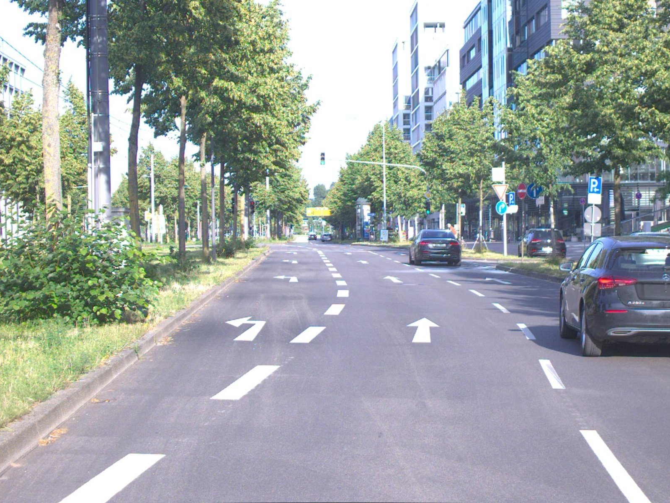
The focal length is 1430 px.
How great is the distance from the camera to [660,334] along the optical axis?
52.4 feet

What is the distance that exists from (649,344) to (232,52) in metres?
13.8

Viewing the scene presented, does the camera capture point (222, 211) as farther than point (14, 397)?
Yes

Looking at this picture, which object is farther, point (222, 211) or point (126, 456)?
point (222, 211)

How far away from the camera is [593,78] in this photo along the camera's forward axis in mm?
38985

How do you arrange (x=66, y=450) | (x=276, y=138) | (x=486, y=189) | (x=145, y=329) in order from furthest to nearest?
(x=486, y=189) > (x=276, y=138) > (x=145, y=329) > (x=66, y=450)

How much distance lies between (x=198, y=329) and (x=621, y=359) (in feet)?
22.0

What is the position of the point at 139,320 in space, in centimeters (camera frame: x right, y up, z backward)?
(-275, -97, -2019)

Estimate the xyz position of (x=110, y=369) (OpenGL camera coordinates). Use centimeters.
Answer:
(-217, -114, -1388)

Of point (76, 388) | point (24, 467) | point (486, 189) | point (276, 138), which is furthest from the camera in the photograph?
point (486, 189)

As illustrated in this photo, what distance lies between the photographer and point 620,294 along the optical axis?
1609 cm

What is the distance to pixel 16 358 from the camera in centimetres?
1390

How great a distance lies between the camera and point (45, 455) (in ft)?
31.7

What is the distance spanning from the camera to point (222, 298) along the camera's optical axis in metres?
29.1

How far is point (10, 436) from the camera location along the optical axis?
950 cm

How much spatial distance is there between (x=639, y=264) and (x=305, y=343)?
475 cm

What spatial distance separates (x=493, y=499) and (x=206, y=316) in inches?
626

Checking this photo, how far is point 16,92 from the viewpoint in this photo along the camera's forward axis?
57455 mm

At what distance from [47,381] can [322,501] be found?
4583 millimetres

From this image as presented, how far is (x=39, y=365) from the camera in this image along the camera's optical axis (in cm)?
1381

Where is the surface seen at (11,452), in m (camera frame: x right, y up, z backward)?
(-2.00, -1.24, -8.89)

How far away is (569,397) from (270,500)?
578 cm
